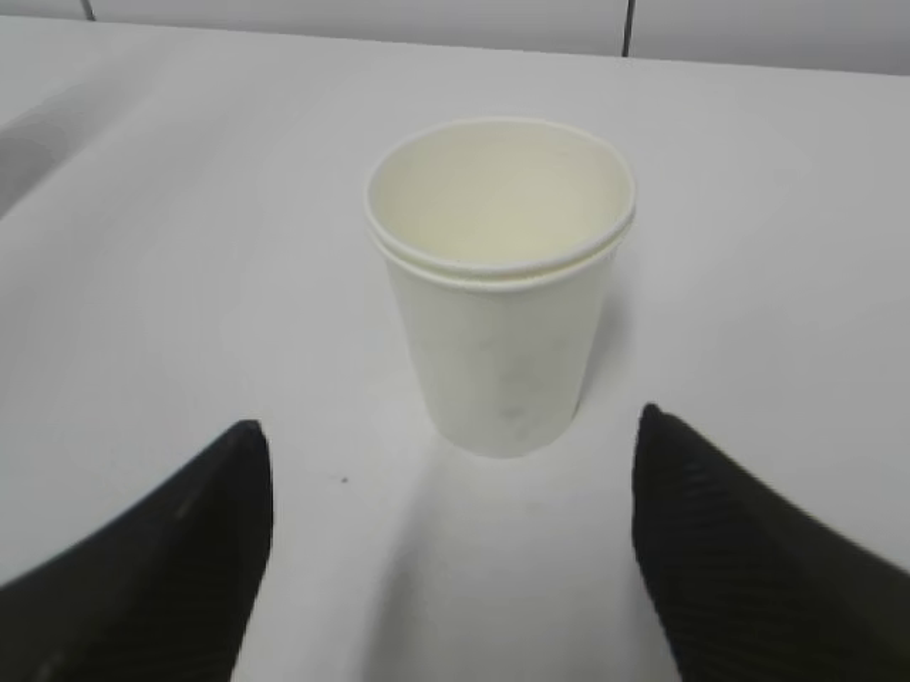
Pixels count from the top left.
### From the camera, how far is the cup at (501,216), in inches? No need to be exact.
About 9 inches.

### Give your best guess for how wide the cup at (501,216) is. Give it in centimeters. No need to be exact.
About 7 centimeters.

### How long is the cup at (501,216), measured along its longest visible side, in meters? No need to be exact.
About 0.10 meters.

